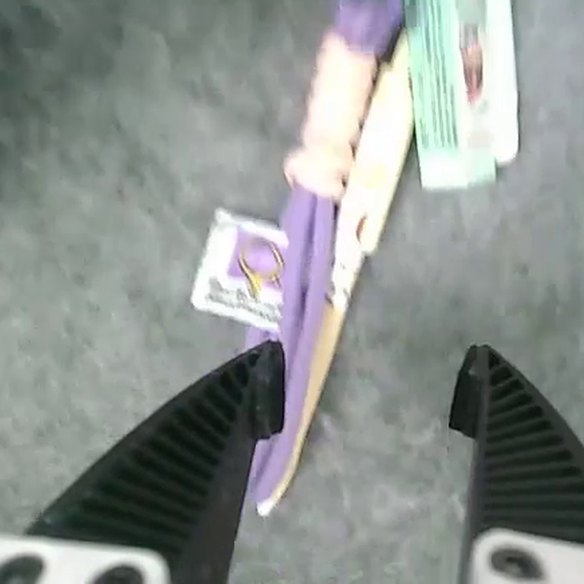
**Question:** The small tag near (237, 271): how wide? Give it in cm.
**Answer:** Approximately 2 cm.

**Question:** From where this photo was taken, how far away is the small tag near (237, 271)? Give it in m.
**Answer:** It's roughly 0.18 m from the lens.

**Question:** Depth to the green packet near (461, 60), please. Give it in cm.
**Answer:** 15 cm.

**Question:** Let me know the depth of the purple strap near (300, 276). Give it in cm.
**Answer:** Approximately 17 cm.

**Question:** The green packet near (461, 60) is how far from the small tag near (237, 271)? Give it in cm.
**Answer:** About 8 cm, straight-line.

